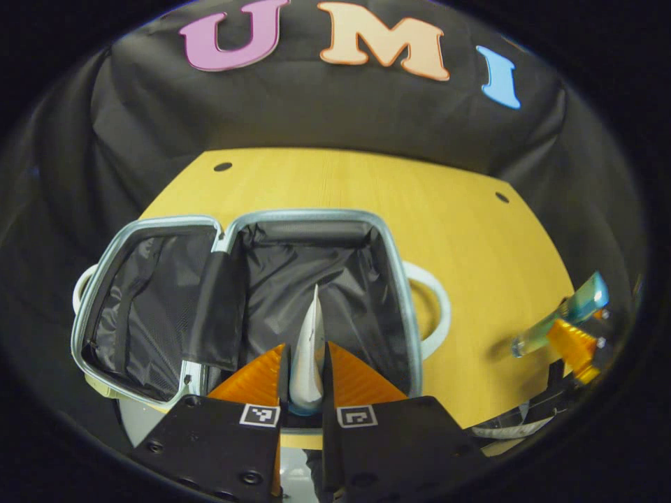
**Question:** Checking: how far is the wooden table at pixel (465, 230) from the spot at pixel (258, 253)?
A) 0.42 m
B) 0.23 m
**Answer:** A

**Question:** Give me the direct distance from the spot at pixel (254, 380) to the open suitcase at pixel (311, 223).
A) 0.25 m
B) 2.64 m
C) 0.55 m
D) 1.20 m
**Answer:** A

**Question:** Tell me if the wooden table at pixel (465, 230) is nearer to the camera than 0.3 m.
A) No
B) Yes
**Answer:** A

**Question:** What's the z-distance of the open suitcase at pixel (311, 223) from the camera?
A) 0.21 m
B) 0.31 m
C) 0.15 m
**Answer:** B

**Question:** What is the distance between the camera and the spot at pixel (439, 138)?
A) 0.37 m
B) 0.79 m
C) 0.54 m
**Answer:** C

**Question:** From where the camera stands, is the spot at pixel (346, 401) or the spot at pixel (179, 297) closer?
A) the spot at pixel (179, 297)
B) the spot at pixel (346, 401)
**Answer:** B

